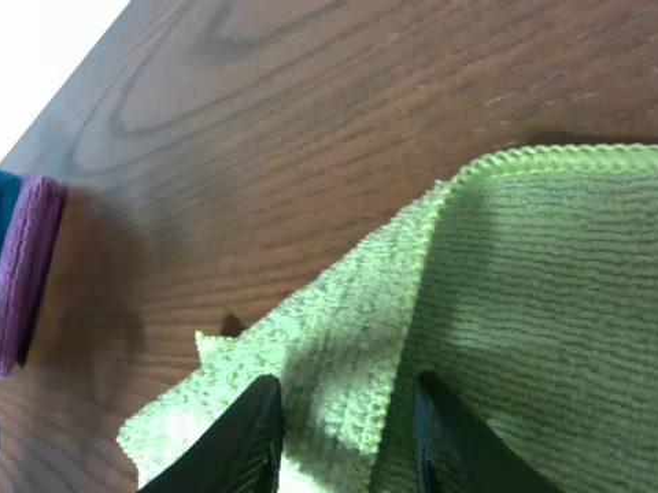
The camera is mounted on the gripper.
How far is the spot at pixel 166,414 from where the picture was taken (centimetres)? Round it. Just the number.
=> 12
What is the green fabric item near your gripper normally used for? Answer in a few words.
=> Wiping and cleaning surfaces
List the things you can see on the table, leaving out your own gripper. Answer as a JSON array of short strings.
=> ["green cloth", "purple cloth item", "blue item"]
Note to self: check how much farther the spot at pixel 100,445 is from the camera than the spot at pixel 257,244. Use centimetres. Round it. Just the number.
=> 6
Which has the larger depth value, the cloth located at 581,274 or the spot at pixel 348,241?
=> spot at pixel 348,241
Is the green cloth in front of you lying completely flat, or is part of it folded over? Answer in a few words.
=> Part of it is folded over
